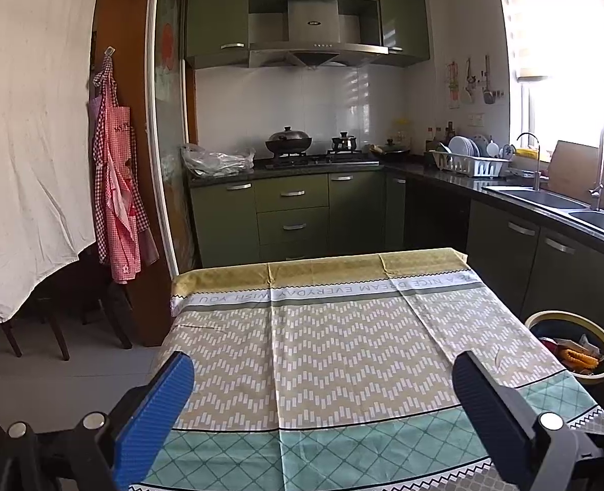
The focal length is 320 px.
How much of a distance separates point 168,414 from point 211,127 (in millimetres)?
2432

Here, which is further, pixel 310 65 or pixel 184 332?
pixel 310 65

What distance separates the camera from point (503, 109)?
1.454 m

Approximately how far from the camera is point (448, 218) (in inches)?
54.22

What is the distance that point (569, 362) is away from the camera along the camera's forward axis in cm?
40.2

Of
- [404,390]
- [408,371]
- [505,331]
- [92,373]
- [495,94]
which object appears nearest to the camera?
[404,390]

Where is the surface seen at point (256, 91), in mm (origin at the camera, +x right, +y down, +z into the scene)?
(-359, -1173, 2195)

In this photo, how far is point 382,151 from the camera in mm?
2044

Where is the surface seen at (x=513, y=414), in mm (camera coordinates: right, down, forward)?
(56, 44, 61)

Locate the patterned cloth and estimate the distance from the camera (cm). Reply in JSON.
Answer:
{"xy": [340, 342], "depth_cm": 45.2}

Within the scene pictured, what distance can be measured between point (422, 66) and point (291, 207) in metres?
1.542

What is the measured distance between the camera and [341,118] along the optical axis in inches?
92.93

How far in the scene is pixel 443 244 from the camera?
1445 millimetres

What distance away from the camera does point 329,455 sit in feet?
0.882

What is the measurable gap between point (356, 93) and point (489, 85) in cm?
108.8

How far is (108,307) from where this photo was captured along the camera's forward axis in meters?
1.470

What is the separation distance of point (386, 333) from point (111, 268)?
1246mm

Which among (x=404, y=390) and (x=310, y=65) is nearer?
(x=404, y=390)
